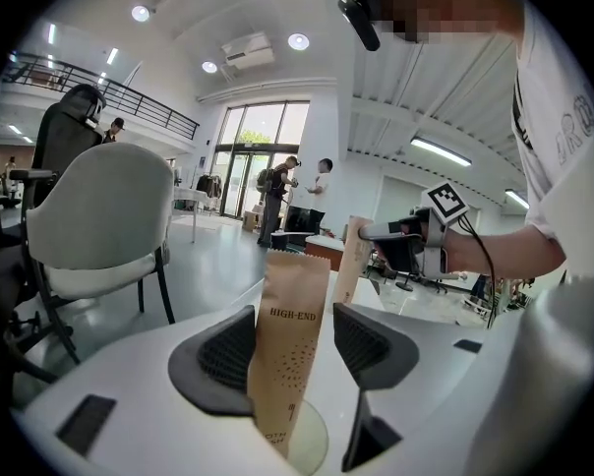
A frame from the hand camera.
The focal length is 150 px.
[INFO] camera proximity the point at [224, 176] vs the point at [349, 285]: The point at [349, 285].
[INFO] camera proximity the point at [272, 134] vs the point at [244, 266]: The point at [244, 266].
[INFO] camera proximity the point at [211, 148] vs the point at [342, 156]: The point at [342, 156].
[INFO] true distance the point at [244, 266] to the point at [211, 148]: 5.35 m.
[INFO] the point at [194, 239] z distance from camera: 1.90 m.
